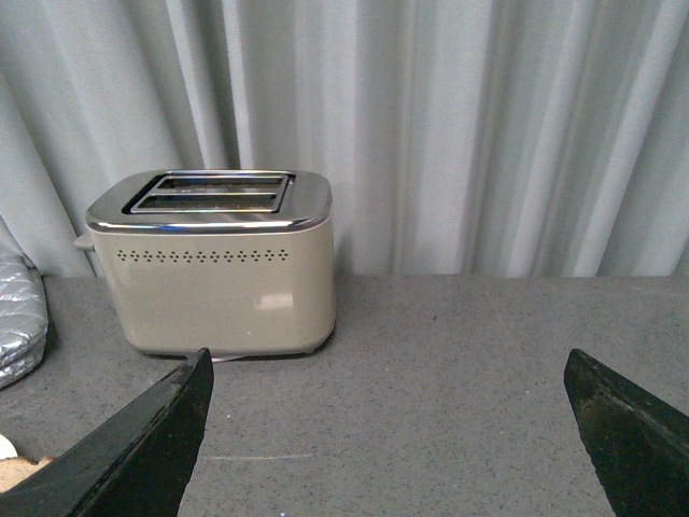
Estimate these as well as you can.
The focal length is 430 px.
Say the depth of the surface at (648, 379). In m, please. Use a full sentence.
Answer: The camera sees the surface at (648, 379) at a depth of 0.478 m.
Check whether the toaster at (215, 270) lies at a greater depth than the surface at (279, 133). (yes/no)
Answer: no
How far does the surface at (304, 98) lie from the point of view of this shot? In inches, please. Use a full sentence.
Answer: The surface at (304, 98) lies at roughly 22.8 in from the camera.
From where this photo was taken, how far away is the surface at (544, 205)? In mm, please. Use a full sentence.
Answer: The depth of the surface at (544, 205) is 620 mm.
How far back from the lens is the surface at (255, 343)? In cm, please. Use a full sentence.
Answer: The depth of the surface at (255, 343) is 48.5 cm.
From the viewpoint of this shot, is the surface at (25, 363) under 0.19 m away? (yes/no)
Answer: no
